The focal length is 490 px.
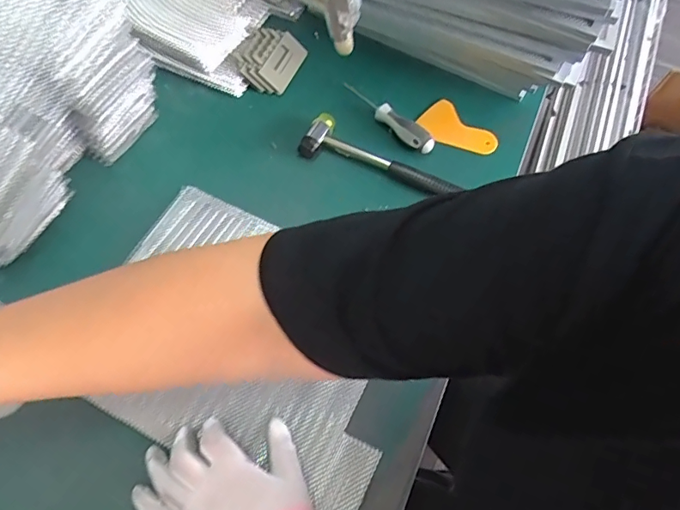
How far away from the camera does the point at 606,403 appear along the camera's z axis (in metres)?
0.215

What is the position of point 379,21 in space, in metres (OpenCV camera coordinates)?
(0.052, -0.312, 0.655)

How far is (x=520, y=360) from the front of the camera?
0.233 metres

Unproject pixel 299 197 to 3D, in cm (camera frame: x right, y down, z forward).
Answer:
(-4.9, -6.9, 59.5)

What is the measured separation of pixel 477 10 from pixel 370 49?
20.6 centimetres

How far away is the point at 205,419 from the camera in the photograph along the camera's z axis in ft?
1.518

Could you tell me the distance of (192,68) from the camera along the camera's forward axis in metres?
0.638

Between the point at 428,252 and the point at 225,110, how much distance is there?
475 mm

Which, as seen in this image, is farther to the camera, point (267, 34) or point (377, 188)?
point (267, 34)

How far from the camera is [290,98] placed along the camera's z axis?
2.144 ft

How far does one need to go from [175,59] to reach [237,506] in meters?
0.538

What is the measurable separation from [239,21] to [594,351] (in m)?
0.616

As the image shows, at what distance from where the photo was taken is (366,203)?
58.5cm

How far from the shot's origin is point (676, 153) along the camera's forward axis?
0.204 metres

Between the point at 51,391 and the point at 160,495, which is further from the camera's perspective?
the point at 160,495

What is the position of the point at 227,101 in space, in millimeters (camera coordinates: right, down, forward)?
(-148, -202, 646)

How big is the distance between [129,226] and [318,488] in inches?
14.66

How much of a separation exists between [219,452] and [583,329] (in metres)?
0.319

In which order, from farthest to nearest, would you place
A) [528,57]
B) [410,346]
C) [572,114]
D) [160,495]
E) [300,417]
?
1. [572,114]
2. [528,57]
3. [300,417]
4. [160,495]
5. [410,346]

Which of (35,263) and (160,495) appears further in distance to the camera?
(35,263)

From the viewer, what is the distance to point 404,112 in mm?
823

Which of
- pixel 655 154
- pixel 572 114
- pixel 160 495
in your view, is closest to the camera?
pixel 655 154

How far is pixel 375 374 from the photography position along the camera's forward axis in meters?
0.271
